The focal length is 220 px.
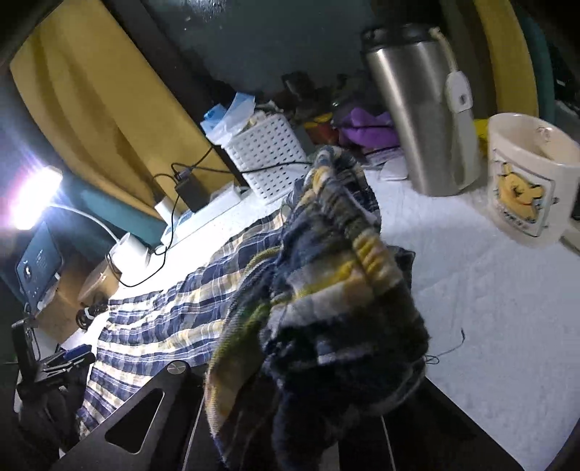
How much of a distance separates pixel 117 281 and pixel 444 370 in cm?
61.1

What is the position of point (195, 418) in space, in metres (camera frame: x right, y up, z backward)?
(-0.031, -0.057, -0.055)

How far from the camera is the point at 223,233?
34.8 cm

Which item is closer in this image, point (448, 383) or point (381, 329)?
point (381, 329)

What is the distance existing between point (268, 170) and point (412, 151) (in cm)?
19.9

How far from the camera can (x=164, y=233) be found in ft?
1.407

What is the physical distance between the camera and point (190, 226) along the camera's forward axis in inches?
16.04

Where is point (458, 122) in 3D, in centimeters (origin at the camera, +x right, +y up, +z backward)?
(13.0, 9.7, -11.2)

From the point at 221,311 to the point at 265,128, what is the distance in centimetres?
23.5

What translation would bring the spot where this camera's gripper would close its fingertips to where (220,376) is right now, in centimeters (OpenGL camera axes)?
(-2.1, -0.2, 7.2)

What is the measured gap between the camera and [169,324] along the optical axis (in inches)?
8.24

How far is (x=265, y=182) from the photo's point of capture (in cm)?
31.7

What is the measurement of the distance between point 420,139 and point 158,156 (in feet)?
1.391

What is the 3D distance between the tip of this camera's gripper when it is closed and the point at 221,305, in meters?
0.080

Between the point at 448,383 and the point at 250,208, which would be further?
the point at 250,208

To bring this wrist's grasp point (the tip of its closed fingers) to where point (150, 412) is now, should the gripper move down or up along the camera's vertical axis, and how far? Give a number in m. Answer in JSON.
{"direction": "down", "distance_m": 0.017}

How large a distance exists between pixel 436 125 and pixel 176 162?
0.416 meters

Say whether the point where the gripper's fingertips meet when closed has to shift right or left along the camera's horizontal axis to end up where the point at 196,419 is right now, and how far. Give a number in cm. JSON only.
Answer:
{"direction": "left", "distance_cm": 3.2}

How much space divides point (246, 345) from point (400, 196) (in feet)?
0.732

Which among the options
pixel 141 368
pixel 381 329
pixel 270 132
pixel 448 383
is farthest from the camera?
pixel 270 132

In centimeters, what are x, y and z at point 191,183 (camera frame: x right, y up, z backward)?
(-17.7, 12.3, -37.4)

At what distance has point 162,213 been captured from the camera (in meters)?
0.420

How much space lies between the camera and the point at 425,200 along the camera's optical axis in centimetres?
19.5

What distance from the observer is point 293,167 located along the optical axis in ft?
1.022

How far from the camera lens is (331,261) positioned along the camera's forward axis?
0.062 metres

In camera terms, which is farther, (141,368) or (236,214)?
(236,214)

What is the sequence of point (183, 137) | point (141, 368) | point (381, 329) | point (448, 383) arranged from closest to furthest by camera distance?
point (381, 329) → point (448, 383) → point (141, 368) → point (183, 137)
